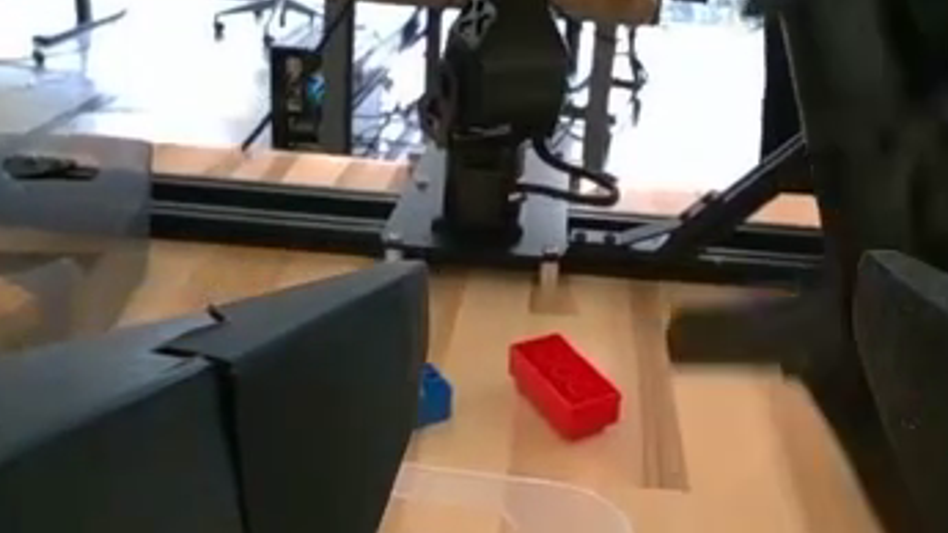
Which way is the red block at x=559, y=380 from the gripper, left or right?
The red block at x=559, y=380? left.
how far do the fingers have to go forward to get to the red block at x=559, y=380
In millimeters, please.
309 millimetres.
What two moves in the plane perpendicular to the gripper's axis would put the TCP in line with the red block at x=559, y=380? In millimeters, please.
Go 11 millimetres left and 230 millimetres down.
